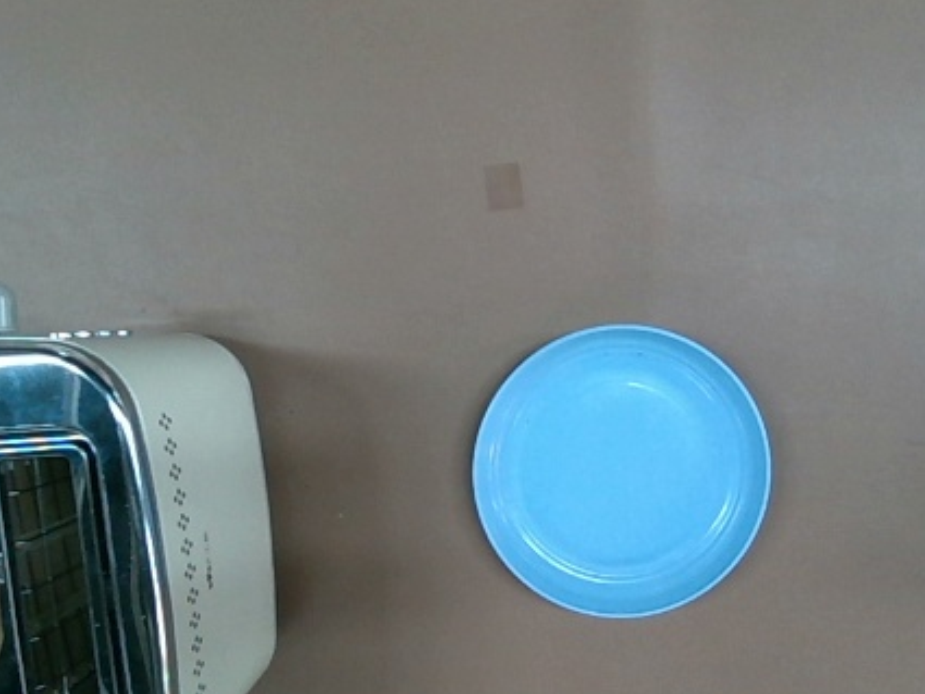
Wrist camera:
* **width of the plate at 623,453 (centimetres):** 20
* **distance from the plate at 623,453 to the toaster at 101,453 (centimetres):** 32
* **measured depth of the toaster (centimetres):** 39
